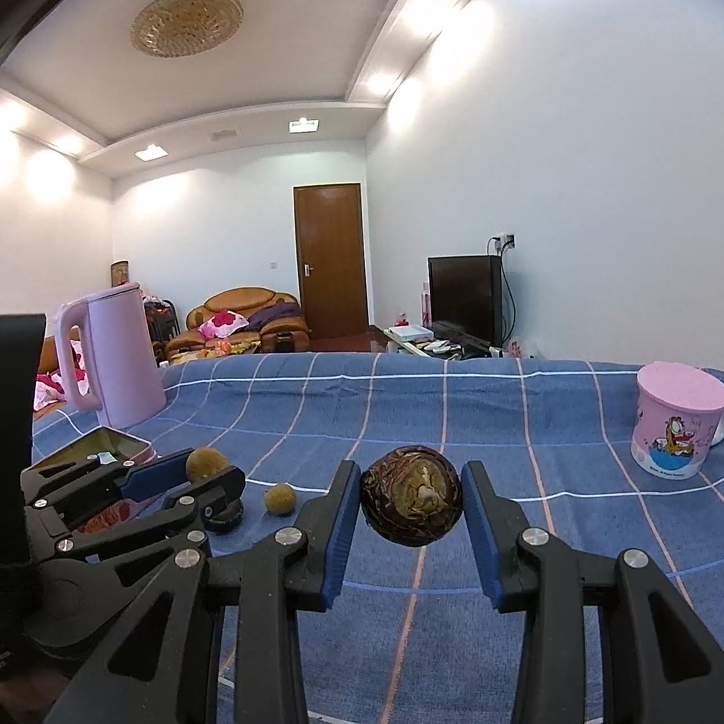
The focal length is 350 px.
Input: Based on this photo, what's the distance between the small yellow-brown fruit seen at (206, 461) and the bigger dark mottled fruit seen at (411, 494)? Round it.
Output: 12 cm.
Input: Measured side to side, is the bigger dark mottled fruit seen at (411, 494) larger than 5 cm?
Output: No.
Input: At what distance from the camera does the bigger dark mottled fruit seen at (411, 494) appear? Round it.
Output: 11 cm.
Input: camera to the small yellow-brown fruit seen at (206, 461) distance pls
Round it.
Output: 16 cm.
